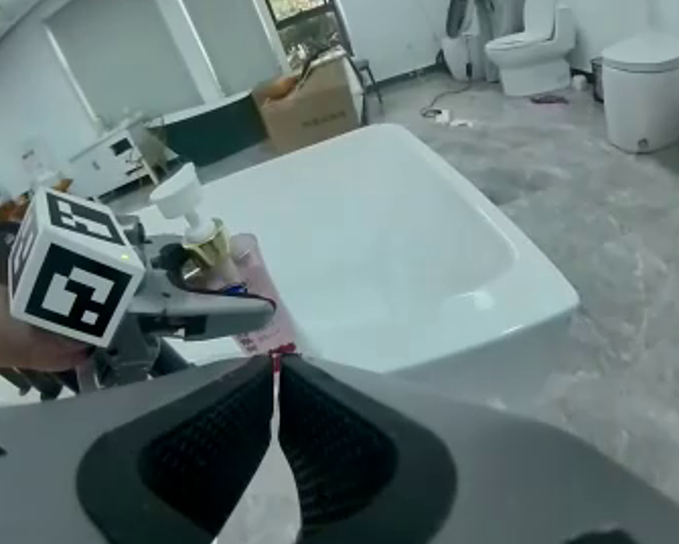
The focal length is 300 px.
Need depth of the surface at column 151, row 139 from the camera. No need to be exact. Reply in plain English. Its depth is about 10 feet.
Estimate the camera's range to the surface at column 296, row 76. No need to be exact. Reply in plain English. The depth is 8 feet.
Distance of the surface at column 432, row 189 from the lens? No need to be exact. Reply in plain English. The depth is 2 feet.
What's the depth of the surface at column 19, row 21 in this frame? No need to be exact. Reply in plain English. It's 5 feet away.
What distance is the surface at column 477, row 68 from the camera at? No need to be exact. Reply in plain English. Maybe 9 feet.
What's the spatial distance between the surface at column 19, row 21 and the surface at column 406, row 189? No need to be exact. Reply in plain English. Approximately 16 feet.
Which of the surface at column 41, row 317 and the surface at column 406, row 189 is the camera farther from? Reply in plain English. It would be the surface at column 406, row 189.
